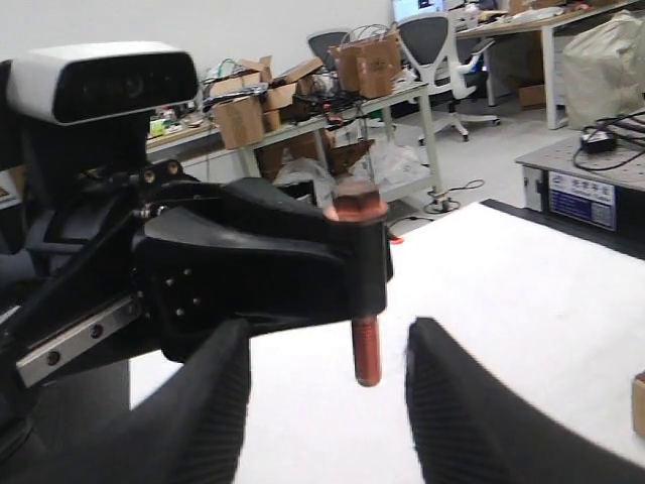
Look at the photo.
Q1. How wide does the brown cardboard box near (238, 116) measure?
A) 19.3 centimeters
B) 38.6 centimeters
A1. A

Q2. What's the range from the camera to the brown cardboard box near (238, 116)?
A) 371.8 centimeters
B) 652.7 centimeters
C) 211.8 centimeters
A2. C

